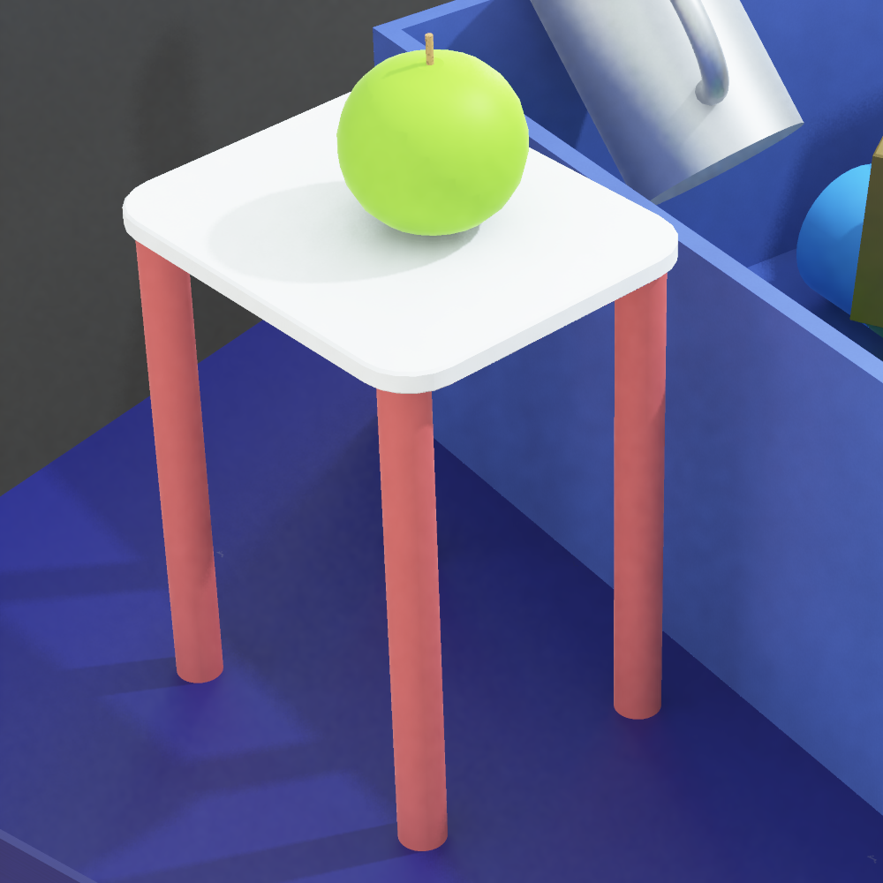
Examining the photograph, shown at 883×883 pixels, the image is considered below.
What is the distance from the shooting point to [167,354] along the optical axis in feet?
3.58

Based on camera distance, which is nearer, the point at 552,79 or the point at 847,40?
the point at 552,79

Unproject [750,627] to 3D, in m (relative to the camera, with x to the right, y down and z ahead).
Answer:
(0.108, 0.065, 1.134)

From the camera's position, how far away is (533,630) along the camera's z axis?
1192mm

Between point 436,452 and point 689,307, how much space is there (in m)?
0.21

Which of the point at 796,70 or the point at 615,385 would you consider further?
the point at 796,70

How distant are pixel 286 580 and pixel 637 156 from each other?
0.678 feet

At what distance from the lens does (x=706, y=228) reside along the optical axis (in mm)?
1364

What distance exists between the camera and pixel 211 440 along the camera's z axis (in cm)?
129.9

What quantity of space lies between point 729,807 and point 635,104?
10.65 inches

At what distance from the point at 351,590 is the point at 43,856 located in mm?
176

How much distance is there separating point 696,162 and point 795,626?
0.19 m

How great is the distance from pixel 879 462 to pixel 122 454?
0.37m

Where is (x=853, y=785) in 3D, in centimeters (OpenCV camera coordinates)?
(14.1, 11.8, 111.2)

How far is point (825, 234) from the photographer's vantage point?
1326mm

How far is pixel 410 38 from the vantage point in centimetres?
121.4

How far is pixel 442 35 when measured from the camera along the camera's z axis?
4.044ft

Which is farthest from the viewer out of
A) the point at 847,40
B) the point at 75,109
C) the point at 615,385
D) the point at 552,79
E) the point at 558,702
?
the point at 75,109

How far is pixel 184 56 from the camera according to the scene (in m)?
1.55

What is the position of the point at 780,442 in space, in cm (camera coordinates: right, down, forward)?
(11.3, 0.0, 107.7)

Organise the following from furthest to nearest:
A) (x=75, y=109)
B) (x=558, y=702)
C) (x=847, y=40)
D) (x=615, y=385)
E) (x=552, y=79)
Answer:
1. (x=75, y=109)
2. (x=847, y=40)
3. (x=552, y=79)
4. (x=558, y=702)
5. (x=615, y=385)

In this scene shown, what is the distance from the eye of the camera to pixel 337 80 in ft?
5.44

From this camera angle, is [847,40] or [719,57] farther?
[847,40]
